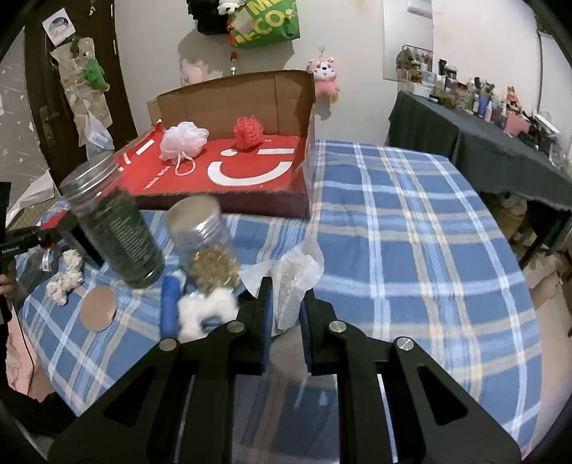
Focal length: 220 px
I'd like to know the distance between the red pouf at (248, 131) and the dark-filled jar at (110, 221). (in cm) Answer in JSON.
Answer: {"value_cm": 27.9}
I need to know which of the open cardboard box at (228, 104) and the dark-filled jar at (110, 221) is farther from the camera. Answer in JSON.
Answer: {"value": "open cardboard box"}
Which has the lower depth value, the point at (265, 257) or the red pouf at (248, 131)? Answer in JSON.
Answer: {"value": "point at (265, 257)"}
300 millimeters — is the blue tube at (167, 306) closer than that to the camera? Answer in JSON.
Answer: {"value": true}
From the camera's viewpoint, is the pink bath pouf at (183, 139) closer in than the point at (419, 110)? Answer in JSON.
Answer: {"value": true}
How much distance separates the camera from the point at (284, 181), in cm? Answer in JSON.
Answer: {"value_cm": 29.7}
